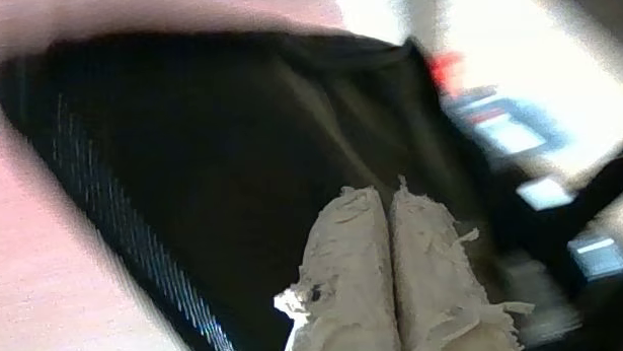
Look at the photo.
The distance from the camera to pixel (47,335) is 36.8 centimetres.
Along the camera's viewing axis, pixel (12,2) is 19.2 centimetres out.
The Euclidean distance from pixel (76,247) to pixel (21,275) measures 3.4 centimetres.
